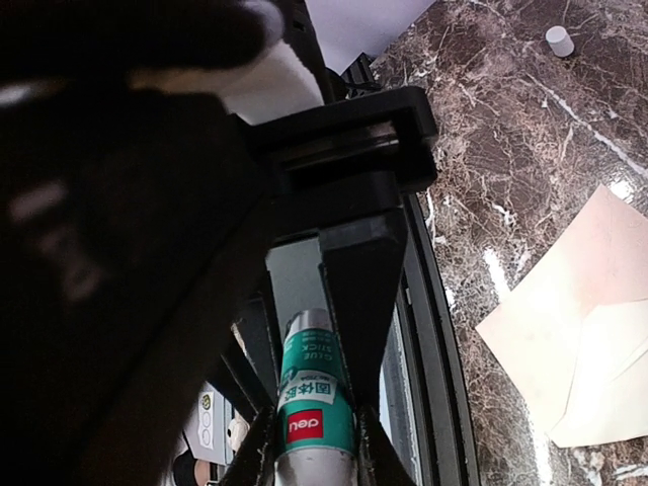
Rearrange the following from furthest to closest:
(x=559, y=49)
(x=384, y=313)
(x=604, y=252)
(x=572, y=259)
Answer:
1. (x=559, y=49)
2. (x=572, y=259)
3. (x=604, y=252)
4. (x=384, y=313)

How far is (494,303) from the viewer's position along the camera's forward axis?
0.262 meters

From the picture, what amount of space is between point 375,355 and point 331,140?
0.054 meters

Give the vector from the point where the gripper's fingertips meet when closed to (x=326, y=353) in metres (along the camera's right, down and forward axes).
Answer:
(0.003, -0.017, 0.013)

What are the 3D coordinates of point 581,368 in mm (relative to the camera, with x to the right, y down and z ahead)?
(188, 87, 183)

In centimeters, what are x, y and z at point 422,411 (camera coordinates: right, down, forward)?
(9.9, 15.3, 28.2)

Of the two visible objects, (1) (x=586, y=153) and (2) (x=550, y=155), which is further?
(2) (x=550, y=155)

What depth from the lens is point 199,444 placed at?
0.599 m

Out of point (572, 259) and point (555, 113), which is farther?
point (555, 113)

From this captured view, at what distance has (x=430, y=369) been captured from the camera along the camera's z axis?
0.293 m

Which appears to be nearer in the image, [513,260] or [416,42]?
[513,260]

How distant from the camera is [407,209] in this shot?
0.380 metres

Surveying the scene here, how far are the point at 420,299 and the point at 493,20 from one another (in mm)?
351

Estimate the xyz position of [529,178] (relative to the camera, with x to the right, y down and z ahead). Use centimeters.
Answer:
(18.9, -5.7, 26.3)

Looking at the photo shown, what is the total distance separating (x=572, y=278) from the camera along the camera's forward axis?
0.688 feet

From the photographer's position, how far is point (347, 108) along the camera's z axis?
0.075 m

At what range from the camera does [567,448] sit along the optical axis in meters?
0.170

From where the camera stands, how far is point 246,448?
0.225ft

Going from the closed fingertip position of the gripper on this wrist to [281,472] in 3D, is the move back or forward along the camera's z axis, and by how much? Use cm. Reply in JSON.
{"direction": "back", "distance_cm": 3.2}

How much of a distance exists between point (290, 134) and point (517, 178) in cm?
27.4

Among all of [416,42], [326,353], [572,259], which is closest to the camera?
[326,353]

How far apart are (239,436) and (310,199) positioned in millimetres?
539

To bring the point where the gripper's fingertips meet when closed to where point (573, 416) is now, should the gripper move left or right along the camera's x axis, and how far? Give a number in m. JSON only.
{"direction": "right", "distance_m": 0.181}

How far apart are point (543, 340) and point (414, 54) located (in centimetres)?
42.1

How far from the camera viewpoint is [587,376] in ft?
0.582

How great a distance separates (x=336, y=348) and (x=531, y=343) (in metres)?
0.199

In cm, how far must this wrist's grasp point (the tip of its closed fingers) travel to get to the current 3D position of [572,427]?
21.1
